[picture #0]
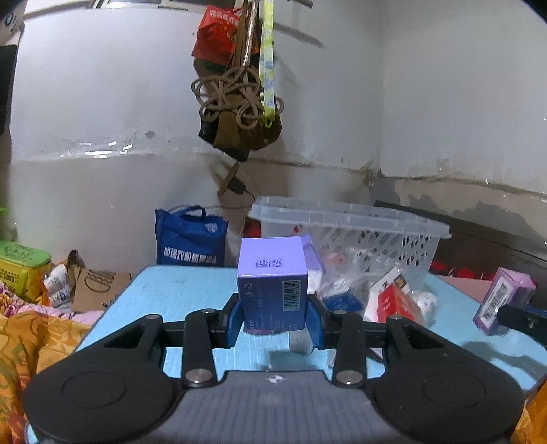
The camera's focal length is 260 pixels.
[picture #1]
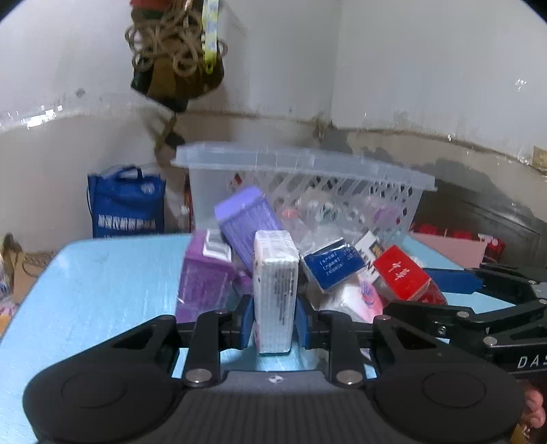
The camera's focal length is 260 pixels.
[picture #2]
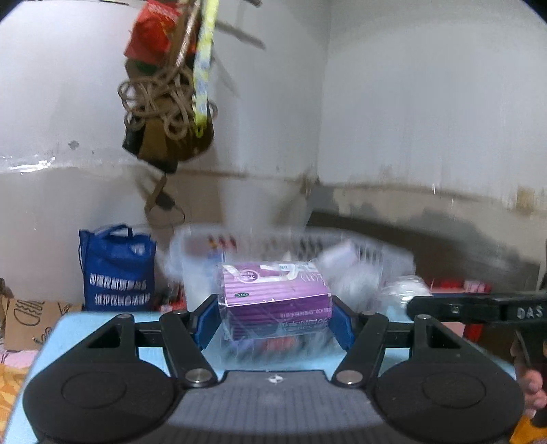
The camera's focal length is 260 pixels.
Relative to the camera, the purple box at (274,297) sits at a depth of 13.5 cm.
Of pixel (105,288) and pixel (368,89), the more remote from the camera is pixel (368,89).
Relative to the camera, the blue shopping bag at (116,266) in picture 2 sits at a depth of 66.6 cm.
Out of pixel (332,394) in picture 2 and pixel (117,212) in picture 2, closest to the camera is pixel (332,394) in picture 2.
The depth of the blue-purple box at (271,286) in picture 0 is 12.5 cm.
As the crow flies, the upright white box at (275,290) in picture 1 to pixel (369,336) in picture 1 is 6.0 cm.
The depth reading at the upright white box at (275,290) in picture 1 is 13.7 cm.
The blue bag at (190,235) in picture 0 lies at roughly 83.7 cm from the camera.
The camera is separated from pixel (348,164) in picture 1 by 20.9 cm.
